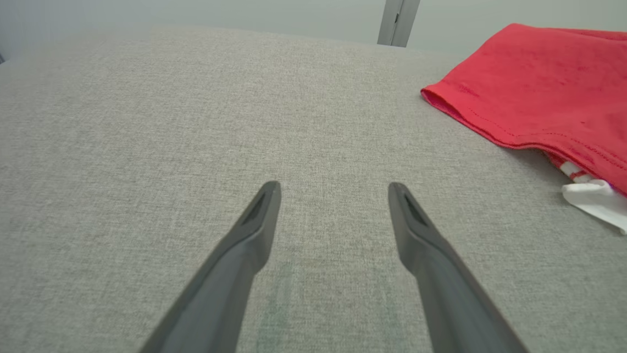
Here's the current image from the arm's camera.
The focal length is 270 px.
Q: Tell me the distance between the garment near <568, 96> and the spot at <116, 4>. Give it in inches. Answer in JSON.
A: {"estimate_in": 31.5}
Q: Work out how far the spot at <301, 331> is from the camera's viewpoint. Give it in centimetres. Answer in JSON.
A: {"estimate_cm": 12.1}
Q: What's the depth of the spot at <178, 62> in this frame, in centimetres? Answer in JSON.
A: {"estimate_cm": 27.0}
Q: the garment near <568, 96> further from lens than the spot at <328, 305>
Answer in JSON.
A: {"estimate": true}
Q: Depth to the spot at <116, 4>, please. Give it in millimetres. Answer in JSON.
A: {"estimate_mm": 576}
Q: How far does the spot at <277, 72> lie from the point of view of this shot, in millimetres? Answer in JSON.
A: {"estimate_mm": 264}
